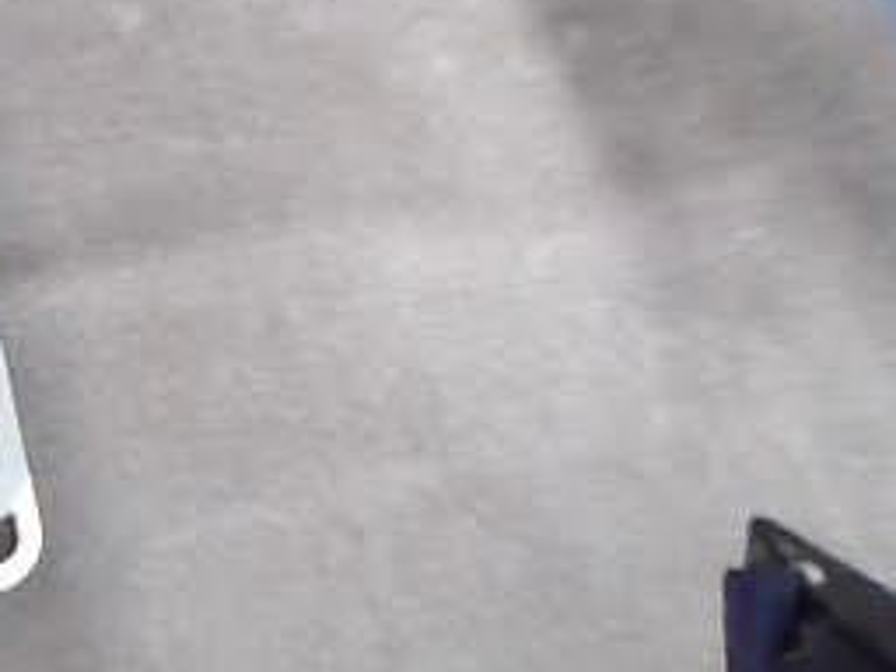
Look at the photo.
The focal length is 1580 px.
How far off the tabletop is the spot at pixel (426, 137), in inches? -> about 0.0 in
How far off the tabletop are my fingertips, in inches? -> about 6.9 in
